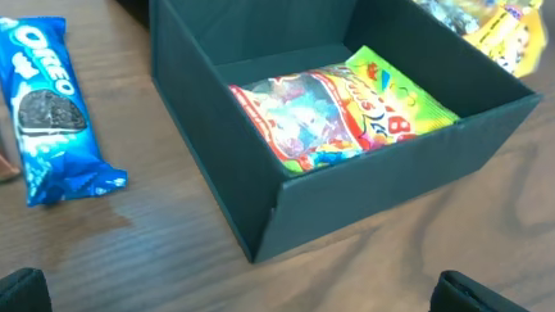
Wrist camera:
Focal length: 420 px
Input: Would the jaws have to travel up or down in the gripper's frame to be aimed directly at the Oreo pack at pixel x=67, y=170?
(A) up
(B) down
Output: B
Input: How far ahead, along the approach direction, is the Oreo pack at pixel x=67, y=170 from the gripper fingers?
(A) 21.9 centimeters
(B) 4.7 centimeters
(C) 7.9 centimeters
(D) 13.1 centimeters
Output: D
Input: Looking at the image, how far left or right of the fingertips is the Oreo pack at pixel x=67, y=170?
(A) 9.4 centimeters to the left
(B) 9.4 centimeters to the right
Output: A
